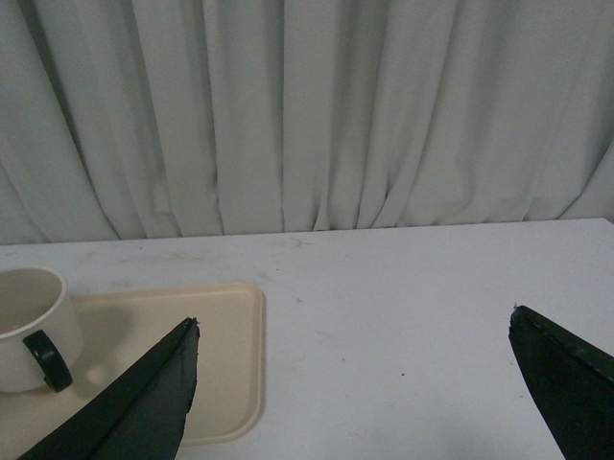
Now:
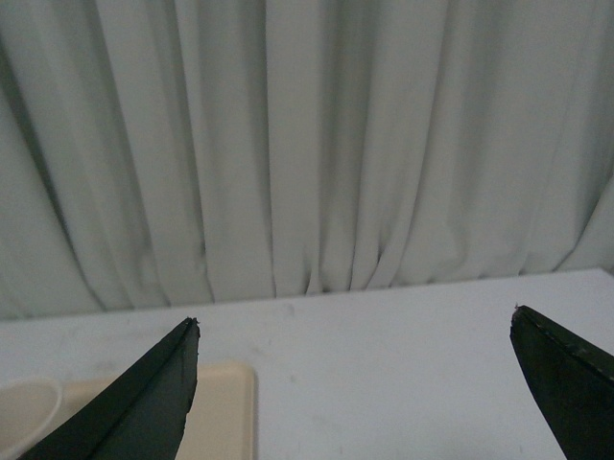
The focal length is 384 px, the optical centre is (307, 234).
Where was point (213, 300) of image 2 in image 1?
[223, 230]
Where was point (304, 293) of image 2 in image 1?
[312, 228]
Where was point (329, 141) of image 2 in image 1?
[344, 71]
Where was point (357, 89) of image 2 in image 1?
[375, 17]
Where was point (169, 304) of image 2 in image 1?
[181, 233]
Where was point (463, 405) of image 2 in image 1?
[459, 329]
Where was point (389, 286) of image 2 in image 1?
[395, 225]
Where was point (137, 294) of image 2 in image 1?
[150, 222]
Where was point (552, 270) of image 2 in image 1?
[556, 218]
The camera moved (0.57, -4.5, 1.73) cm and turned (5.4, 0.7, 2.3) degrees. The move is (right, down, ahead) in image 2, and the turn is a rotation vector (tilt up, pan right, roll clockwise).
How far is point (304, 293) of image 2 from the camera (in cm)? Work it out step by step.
In image 1: (312, 228)
Lens distortion: small
With the camera's turn undone = (312, 228) rotated by (-5.4, -0.7, -2.3) degrees = (308, 264)
Parallax in y = 264 − 293 = -29 px
Pixels from centre = 264 − 234 = 30 px
Depth = (focal length × move down − pixels from centre × move ahead) ÷ parallax = (384 × (-4.5) − 30 × 1.73) ÷ (-29) = (-1728 − 51.9) ÷ (-29) = -1779.9 ÷ (-29) = 61.4 cm
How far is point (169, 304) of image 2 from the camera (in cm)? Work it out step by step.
In image 1: (181, 233)
Lens distortion: small
With the camera's turn undone = (181, 233) rotated by (-5.4, -0.7, -2.3) degrees = (176, 275)
Parallax in y = 275 − 304 = -29 px
Pixels from centre = 275 − 234 = 41 px
Depth = (focal length × move down − pixels from centre × move ahead) ÷ parallax = (384 × (-4.5) − 41 × 1.73) ÷ (-29) = (-1728 − 70.93) ÷ (-29) = -1798.93 ÷ (-29) = 62.0 cm
